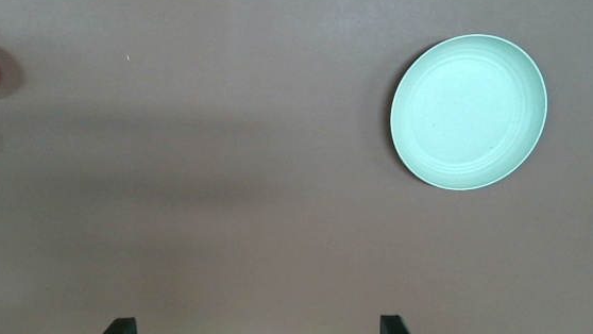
Query: Is the plate at pixel (471, 102) more than 300 millimeters in width?
Result: No.
Query: For the plate at pixel (471, 102) to end up horizontally centred in the image, which way sideways does it need to move?
Result: Left.
